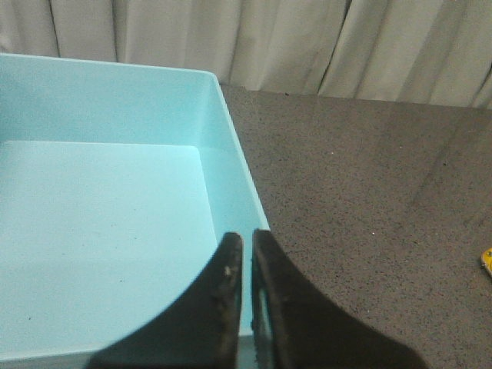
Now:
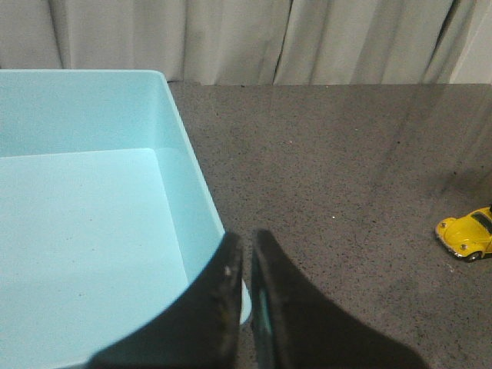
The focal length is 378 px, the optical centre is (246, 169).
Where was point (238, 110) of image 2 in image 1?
[281, 117]
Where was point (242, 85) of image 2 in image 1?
[286, 93]
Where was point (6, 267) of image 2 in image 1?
[54, 246]
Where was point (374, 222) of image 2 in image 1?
[416, 243]
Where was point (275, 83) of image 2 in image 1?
[320, 94]
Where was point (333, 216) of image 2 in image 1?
[372, 232]
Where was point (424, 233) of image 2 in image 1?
[468, 260]
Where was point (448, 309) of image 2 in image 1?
[489, 341]
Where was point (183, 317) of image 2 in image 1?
on the gripper
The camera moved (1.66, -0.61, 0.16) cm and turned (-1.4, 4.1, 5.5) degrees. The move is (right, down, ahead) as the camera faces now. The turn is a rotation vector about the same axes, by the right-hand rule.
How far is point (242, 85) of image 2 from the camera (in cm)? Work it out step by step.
Same point in image 1: (286, 93)
Lens distortion: small
With the camera's turn undone = (286, 93) rotated by (1.4, -4.1, -5.5) degrees = (251, 82)
Shift in x = 251 - 242 = 9 px, too small to triangulate
Depth ≈ 68.1 cm
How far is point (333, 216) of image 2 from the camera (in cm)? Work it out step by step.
Same point in image 1: (372, 232)
Lens distortion: small
With the camera's turn undone = (372, 232) rotated by (1.4, -4.1, -5.5) degrees = (347, 211)
Shift in x = 347 - 333 = 14 px
Pixels from centre = 347 - 246 = 101 px
Depth = (focal length · move right - pixels from centre · move ahead) / shift = (378 · 1.66 - 101 · 0.16) / 14 = (627.48 - 16.16) / 14 = 611.32 / 14 = 43.7 cm
